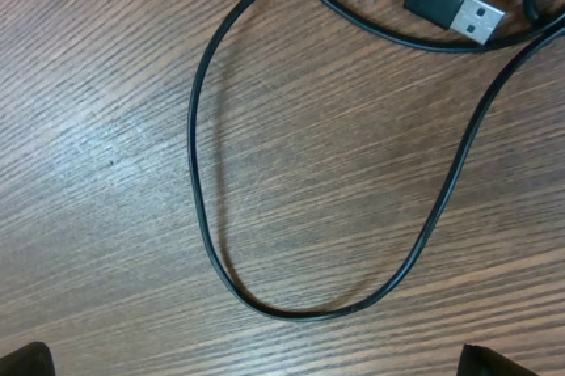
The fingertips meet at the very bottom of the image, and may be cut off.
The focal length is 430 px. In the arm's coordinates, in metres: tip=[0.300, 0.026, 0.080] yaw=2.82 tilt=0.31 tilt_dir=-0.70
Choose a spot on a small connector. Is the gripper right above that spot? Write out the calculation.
Small connector: pixel (441, 1)
Where the gripper would land: (325, 228)
Error right in the image ≈ 0.034 m
Error up in the image ≈ 0.084 m
Image right, in the arm's axes = (cos(yaw), sin(yaw)) = (cos(2.82), sin(2.82)) = (-0.949, 0.316)
Image up, in the arm's axes = (-sin(yaw), cos(yaw)) = (-0.316, -0.949)
Move = error right × image right + error up × image up = 0.034 × (-0.949, 0.316) + 0.084 × (-0.316, -0.949) = (-0.059, -0.069) m
Goal = tip + move = (0.300, 0.026) + (-0.059, -0.069) = (0.241, -0.043) m
Distance to move = √((-0.059)² + (-0.069)²) = 0.091 m
Lined up (within 0.02 m)? 0.091 ≥ 0.02, so no
